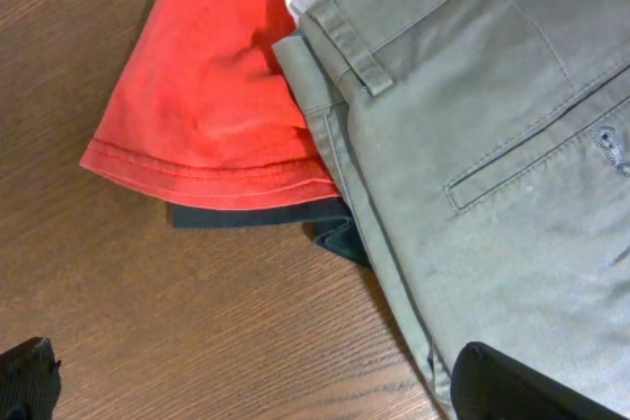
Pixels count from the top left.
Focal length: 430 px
Q1. Could you tell me the side and height adjustment to line the gripper up with the grey trousers at (484, 83)? Use inches. Roughly is fine. Digits only. Count right and up as positive.
A1. 4, 2

Q2. With depth held fixed, what translation aligns the gripper with the red garment at (204, 143)? Use inches. Roughly is fine. Digits only. Positive means right and up.
A2. -1, 0

Q3. In the approach direction, what's the distance between the fingertips and the dark cloth at (327, 214)? Use inches. Roughly is fine. Digits only.
A3. 5

Q4. tcp to the grey trousers at (484, 83) along the approach axis, how far
Use inches. Roughly is fine. Digits only.
A4. 5

Q5. Should the end effector go left or right so it's aligned with the dark cloth at (327, 214)?
A5. right

